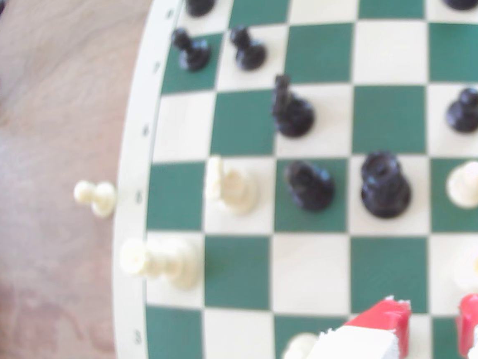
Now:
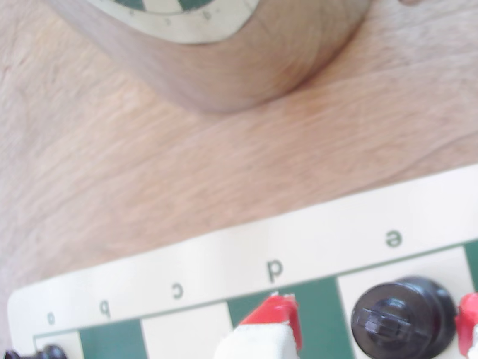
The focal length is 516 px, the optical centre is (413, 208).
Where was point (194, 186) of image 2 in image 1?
out of view
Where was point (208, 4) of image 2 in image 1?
out of view
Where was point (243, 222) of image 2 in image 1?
out of view
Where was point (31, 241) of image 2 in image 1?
out of view
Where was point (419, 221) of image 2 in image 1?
out of view
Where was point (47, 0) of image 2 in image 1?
out of view
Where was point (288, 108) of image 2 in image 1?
out of view
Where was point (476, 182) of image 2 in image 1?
out of view
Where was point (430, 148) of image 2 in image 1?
out of view
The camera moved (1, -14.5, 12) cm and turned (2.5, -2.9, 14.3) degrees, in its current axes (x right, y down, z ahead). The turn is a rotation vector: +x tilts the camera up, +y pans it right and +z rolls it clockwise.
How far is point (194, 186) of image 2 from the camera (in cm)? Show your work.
Same point in image 1: out of view, so can't triangulate
Estimated depth ≈ 16.2 cm
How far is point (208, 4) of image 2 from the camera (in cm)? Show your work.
Same point in image 1: out of view, so can't triangulate
Estimated depth ≈ 11.0 cm
